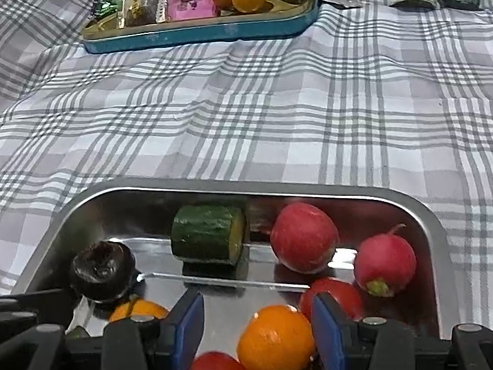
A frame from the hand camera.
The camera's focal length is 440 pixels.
<question>If someone slid the orange fruit at [276, 342] over to the red apple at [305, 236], would it travel up or down in the frame?</question>
<answer>up</answer>
<question>To end up at the red apple, should the shiny steel tray at [133, 213] be nudged left or right?</question>
<answer>right</answer>
<question>I'm trying to figure out the layout here. Is the shiny steel tray at [133, 213] on the left or the right of the orange fruit at [276, 342] in the photo?</question>
<answer>left</answer>
<question>If the orange fruit at [276, 342] stays put, does the shiny steel tray at [133, 213] need a nudge closer to the camera or farther from the camera to meet it?</question>
<answer>closer</answer>
